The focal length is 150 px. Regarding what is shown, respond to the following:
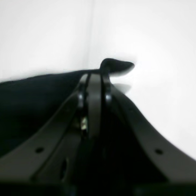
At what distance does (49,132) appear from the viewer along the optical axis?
0.069 meters

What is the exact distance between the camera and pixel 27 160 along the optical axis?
5.3 centimetres

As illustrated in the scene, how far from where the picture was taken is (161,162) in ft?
0.171

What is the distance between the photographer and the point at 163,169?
4.9 cm

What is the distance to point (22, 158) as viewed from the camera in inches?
2.11

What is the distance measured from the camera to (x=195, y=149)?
0.668 feet

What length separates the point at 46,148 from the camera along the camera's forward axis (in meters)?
0.059

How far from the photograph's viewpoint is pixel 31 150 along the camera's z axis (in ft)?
0.190

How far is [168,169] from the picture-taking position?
0.048m
